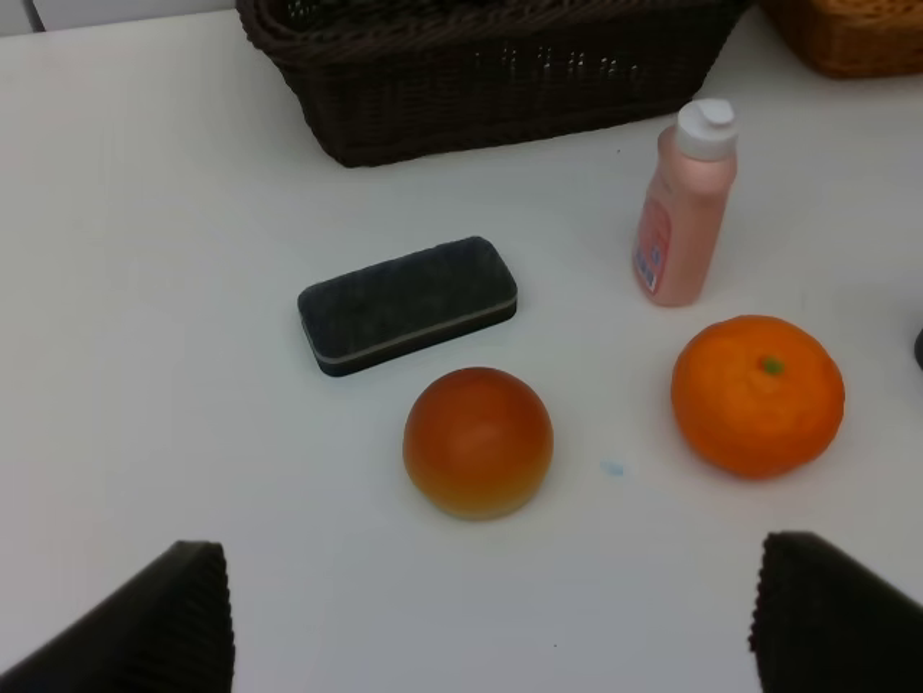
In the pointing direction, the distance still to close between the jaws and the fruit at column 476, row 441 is 0.20m.
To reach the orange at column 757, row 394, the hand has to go right.
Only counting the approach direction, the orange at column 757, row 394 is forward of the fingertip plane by 0.21m.
